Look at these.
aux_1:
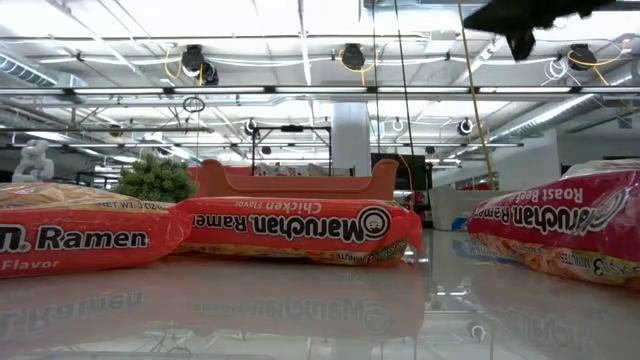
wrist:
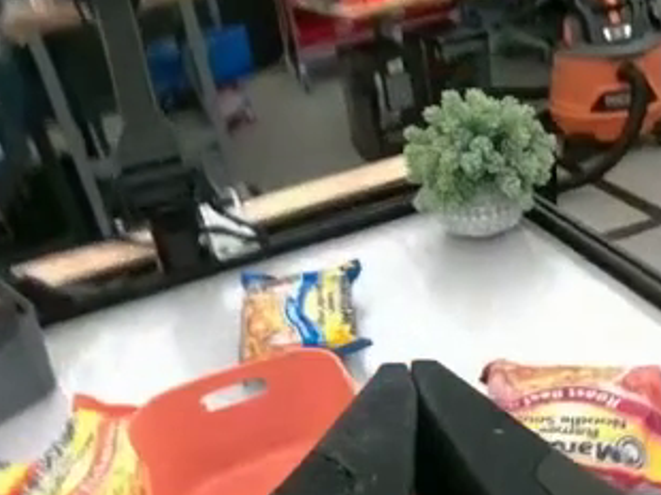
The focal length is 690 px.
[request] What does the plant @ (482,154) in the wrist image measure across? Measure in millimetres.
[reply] 138
